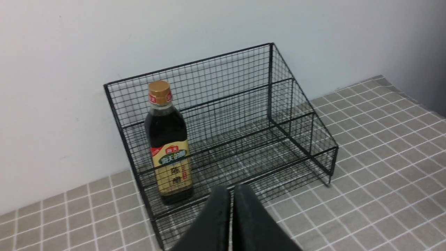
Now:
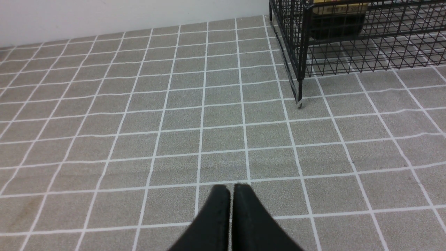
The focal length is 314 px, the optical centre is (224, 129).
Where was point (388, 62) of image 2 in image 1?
hidden
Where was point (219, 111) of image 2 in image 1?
out of view
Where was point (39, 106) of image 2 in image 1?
out of view
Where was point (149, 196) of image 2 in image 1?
out of view
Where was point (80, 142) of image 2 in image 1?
out of view
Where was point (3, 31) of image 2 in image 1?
out of view
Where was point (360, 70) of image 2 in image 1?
hidden
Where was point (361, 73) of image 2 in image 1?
hidden
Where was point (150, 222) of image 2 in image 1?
out of view
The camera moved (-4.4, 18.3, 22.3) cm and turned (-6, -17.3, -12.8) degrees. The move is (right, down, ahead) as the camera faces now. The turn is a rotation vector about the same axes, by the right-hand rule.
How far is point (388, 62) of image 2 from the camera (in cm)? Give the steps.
Match in image 1: hidden, so can't triangulate
Depth by eye ≈ 42.4 cm
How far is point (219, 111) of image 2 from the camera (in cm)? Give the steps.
Match in image 1: out of view, so can't triangulate
Depth by eye ≈ 39.1 cm
